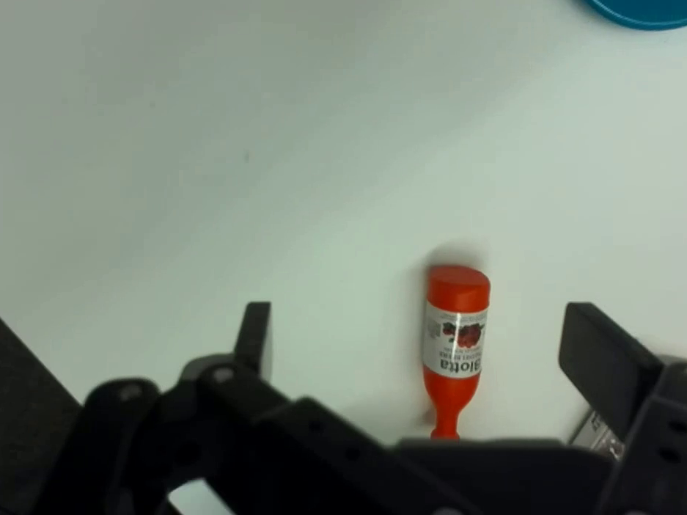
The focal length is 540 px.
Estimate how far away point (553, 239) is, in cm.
30.1
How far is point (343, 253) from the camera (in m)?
0.317
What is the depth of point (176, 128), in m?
0.303
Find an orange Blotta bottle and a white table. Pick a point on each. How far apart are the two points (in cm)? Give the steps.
Orange Blotta bottle: pixel (457, 342), depth ≈ 30.2 cm
White table: pixel (248, 200), depth ≈ 31.3 cm
Offset in the image plane ≈ 14.3 cm
Depth offset = 31.3 - 30.2 = 1.1 cm
Total distance = √(offset in the image plane² + depth offset²) = √(14.3² + 1.1²) = 14.3 cm
